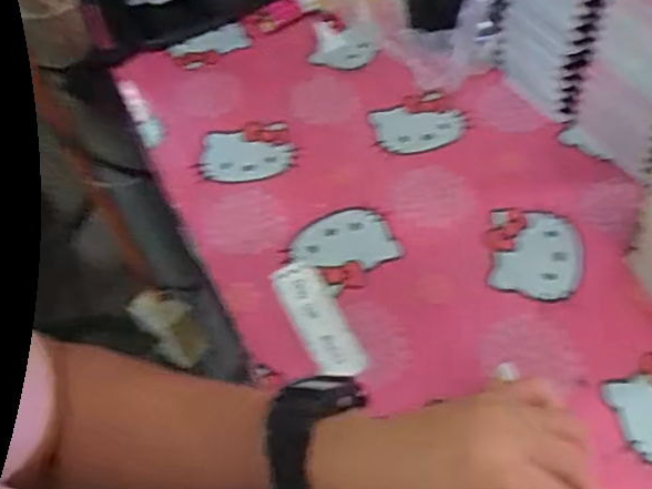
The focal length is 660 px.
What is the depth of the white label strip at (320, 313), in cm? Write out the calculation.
Edge pixels: (287, 264), (349, 377)
Actual span ≈ 9.2 cm
Span in the image = sqrt((349 - 287)^2 + (377 - 264)^2) = 129 px
Depth = focal length * actual span / span in the image = 660 * 9.2 / 129 = 47.1 cm
